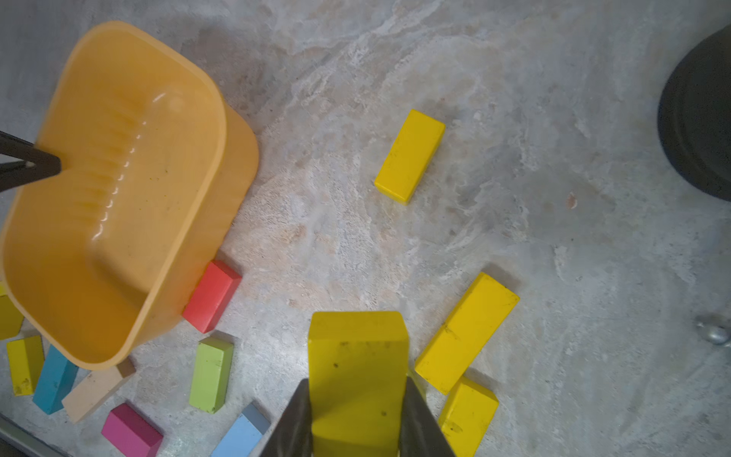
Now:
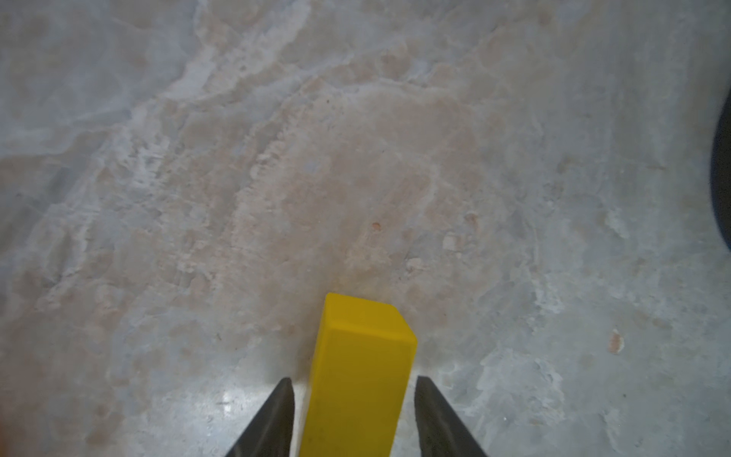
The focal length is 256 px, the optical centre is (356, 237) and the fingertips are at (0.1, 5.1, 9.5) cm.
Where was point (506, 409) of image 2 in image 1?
[489, 219]
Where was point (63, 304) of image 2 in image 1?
[309, 104]
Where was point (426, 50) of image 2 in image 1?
[487, 25]
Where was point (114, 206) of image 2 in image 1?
[340, 70]
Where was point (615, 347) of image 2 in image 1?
[570, 204]
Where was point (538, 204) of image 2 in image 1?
[532, 106]
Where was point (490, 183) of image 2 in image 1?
[506, 90]
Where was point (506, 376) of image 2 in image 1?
[493, 199]
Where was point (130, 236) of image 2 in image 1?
[341, 83]
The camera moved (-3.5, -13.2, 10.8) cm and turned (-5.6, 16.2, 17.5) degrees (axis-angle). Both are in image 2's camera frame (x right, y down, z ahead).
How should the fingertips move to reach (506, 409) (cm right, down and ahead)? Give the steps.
Match in image 1: (489, 219)
Lens distortion: small
Corrected for the turn = (489, 219) rotated by (5.6, -16.2, -17.5) degrees = (395, 171)
Shift in y = 171 - 409 = -238 px
Pixels from centre = 171 - 237 = -66 px
Depth = (focal length · move down - pixels from centre · move ahead) / shift = (256 · (-13.2) - (-66) · 10.8) / (-238) = (-3379.2 - (-712.8)) / (-238) = -2666.4 / (-238) = 11.2 cm
Right of the camera ≈ 6.6 cm
Down from the camera ≈ 7.0 cm
From the fingertips = (right, down, depth) - fingertips = (6.6, 7.0, 11.2) - (0.1, 5.1, 9.5) = (6.5, 1.9, 1.7) cm
Between the fingers? no
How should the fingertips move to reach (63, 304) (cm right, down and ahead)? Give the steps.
Match in image 1: (309, 104)
Lens distortion: small, but non-square pixels can throw off triangulation
Depth by eye ≈ 9.2 cm
Right of the camera ≈ -10.5 cm
Down from the camera ≈ 2.2 cm
From the fingertips = (right, down, depth) - fingertips = (-10.5, 2.2, 9.2) - (0.1, 5.1, 9.5) = (-10.6, -2.9, -0.3) cm
Between the fingers? no
